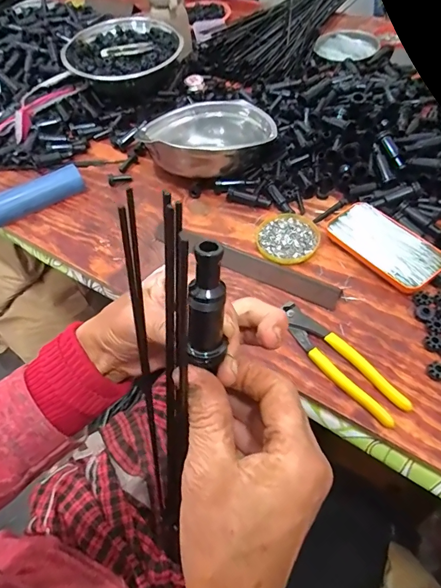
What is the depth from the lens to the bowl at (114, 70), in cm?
75.6
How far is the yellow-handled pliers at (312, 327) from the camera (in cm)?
41.8
